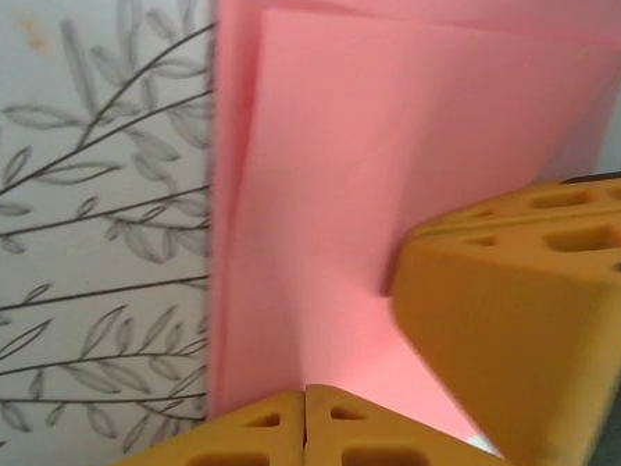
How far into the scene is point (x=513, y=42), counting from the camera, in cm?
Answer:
9.4 cm
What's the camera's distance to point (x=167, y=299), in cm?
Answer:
7.5 cm
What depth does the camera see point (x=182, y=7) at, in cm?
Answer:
6.1 cm
